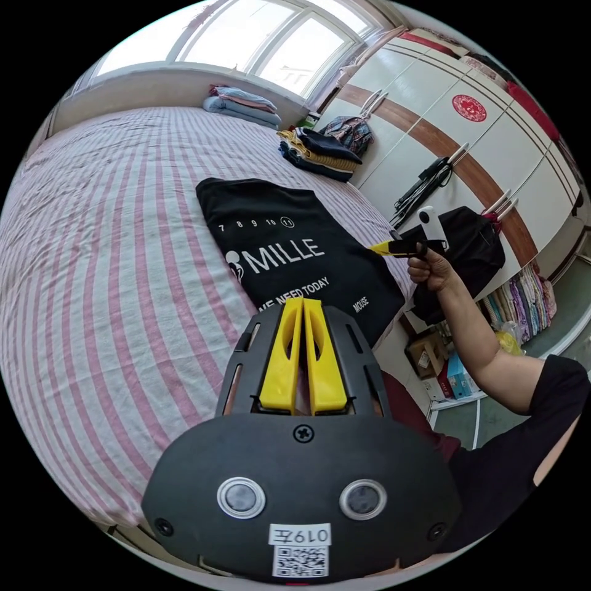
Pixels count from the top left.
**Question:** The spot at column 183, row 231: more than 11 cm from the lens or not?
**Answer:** yes

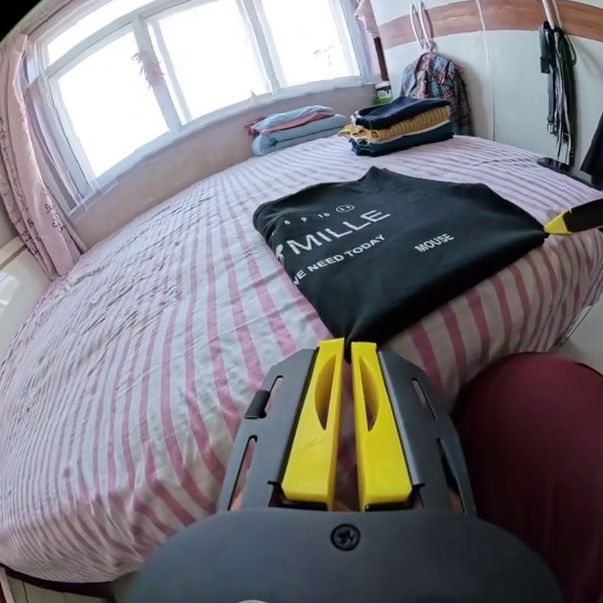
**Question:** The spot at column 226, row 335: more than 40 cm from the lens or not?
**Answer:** no

